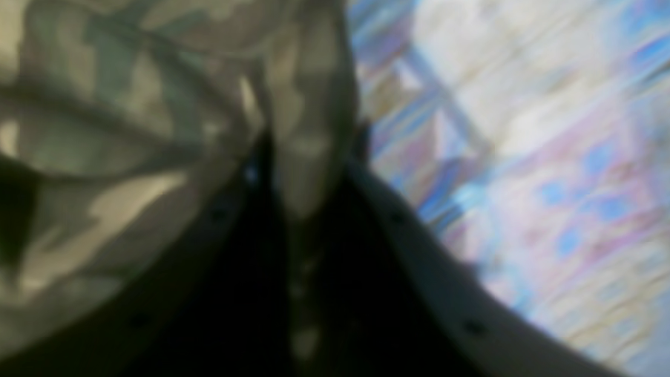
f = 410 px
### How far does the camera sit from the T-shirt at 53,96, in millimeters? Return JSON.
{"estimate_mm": 131}

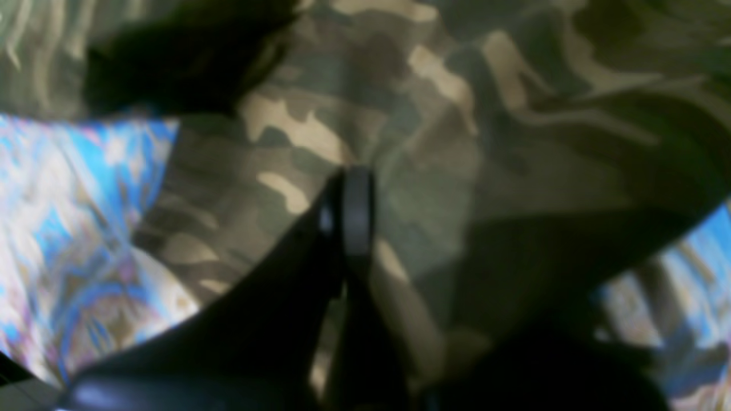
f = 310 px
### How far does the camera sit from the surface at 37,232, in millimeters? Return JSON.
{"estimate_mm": 161}

